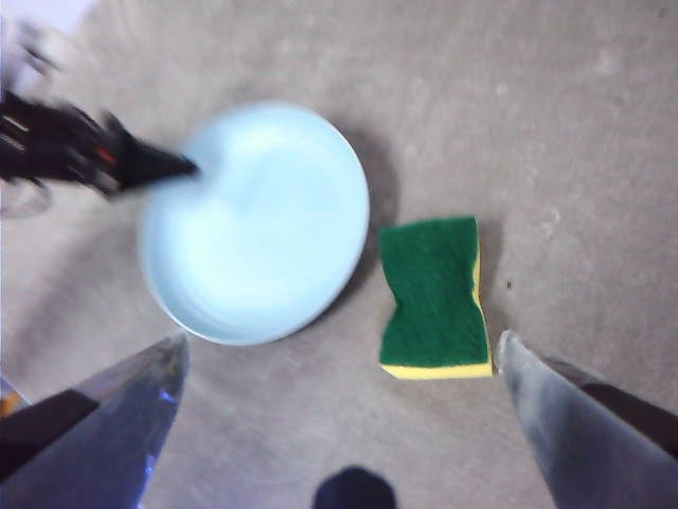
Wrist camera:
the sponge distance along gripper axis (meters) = 0.155
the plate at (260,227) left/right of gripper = left
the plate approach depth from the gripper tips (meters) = 0.282
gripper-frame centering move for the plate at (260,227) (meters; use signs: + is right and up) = -0.076, -0.058
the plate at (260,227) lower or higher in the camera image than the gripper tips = higher
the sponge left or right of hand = right
